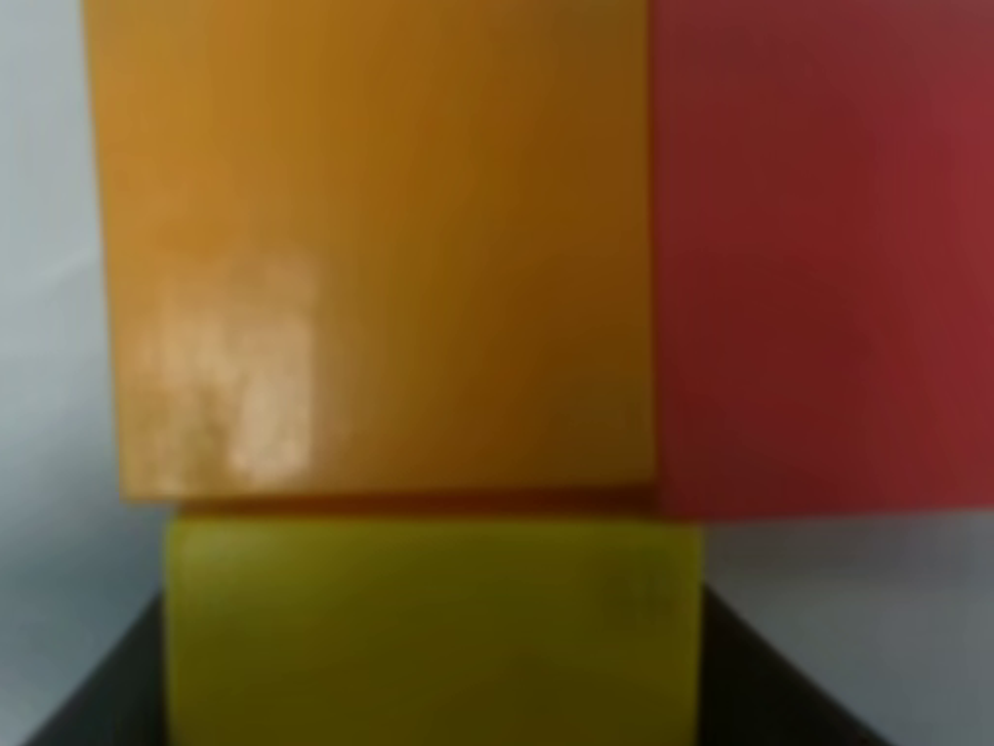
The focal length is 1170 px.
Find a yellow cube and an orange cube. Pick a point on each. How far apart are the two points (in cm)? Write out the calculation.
Yellow cube: pixel (432, 659), depth ≈ 9.6 cm
Orange cube: pixel (370, 209), depth ≈ 8.9 cm
Offset in the image plane ≈ 3.6 cm
Depth offset = 9.6 - 8.9 = 0.7 cm
Straight-line distance = sqrt(offset in the image plane^2 + depth offset^2) = sqrt(3.6^2 + 0.7^2) = 3.7 cm
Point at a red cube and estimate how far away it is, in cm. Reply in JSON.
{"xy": [823, 227], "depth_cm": 8.9}
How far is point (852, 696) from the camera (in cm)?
11.6
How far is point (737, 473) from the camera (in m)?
0.09
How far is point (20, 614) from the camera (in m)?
0.13
